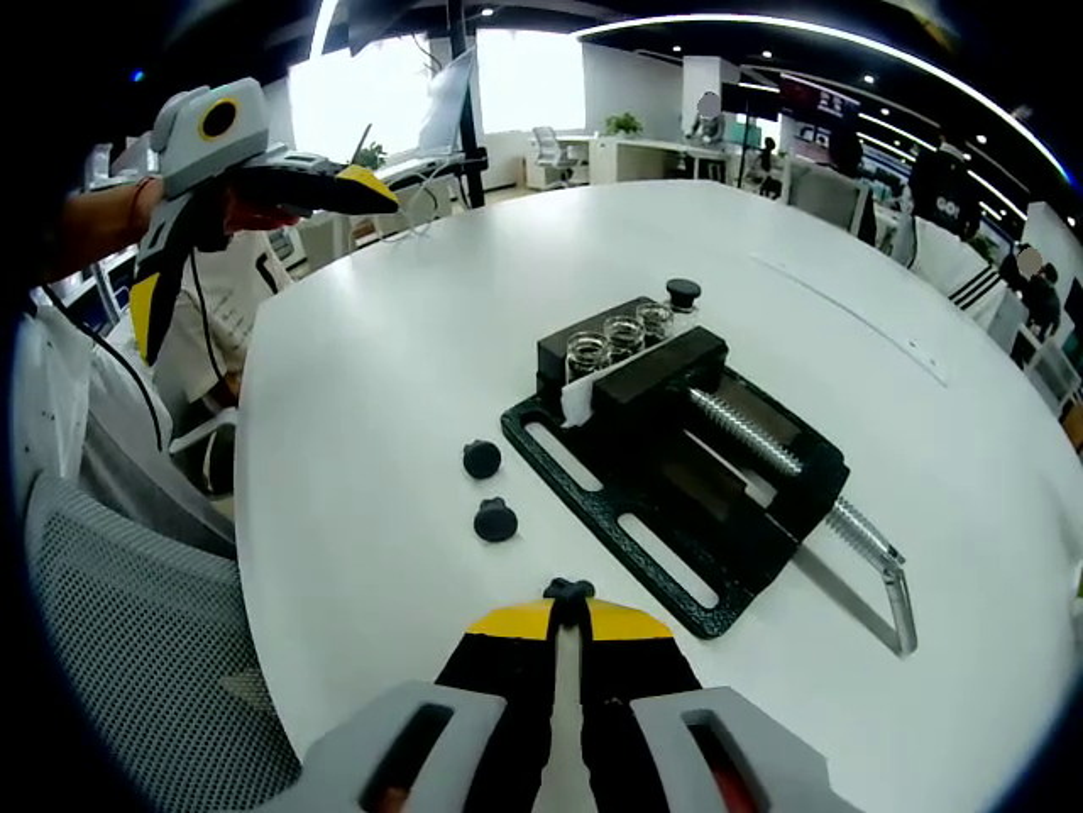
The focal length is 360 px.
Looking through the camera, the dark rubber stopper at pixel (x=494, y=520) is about 15 centimetres away.
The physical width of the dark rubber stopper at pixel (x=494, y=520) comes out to 2 centimetres.
